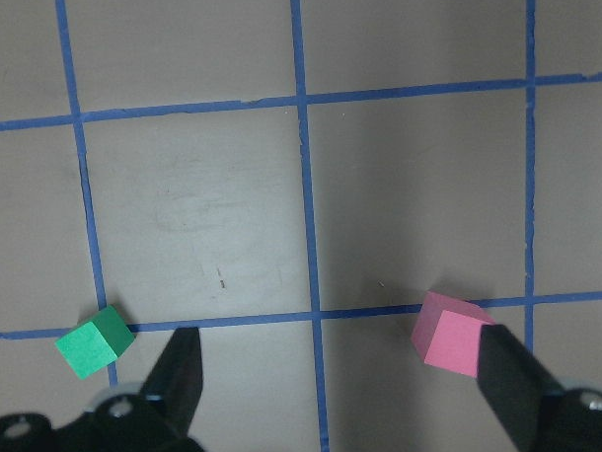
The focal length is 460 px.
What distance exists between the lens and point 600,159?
1.595ft

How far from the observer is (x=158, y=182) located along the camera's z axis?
0.50m

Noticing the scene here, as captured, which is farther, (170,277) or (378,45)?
(170,277)

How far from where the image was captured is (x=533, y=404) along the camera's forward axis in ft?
0.36

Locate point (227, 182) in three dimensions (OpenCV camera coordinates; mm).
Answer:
(-79, -47, 496)

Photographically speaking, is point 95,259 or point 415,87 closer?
point 415,87

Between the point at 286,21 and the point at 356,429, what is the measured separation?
460mm

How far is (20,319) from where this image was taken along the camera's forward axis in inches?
20.67

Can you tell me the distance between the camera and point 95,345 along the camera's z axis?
473 millimetres

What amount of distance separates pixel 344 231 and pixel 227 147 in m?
0.15

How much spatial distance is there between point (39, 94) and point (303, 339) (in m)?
0.39

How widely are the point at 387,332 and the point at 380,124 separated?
0.23 metres

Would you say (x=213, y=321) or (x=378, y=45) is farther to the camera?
(x=213, y=321)

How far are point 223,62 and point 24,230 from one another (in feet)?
0.93

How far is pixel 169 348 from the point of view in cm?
12.8

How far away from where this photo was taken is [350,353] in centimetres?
52.6

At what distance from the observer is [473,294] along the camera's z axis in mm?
512

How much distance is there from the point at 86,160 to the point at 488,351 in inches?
18.48

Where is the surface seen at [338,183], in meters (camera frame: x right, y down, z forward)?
(0.040, -0.046, 0.494)

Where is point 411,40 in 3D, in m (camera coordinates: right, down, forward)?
(0.113, -0.189, 0.470)

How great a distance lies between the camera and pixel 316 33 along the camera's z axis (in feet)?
1.54
